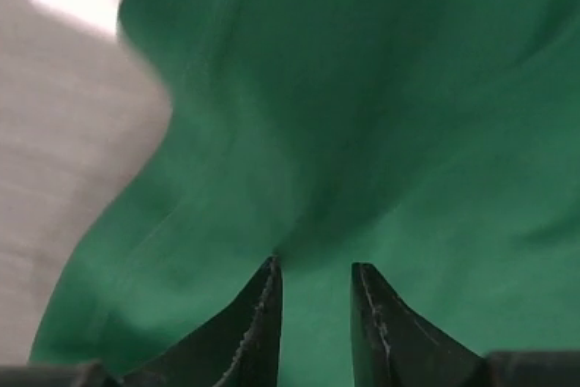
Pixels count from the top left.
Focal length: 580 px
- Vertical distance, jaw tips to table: 0.04 meters
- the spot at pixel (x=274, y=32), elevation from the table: 0.02 meters
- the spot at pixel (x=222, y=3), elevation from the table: 0.03 meters
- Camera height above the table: 0.16 meters
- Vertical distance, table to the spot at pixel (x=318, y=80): 0.02 meters
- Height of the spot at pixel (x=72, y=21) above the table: 0.00 meters
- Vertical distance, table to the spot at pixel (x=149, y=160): 0.00 meters
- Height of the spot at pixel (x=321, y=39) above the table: 0.02 meters
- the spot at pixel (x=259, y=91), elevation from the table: 0.02 meters
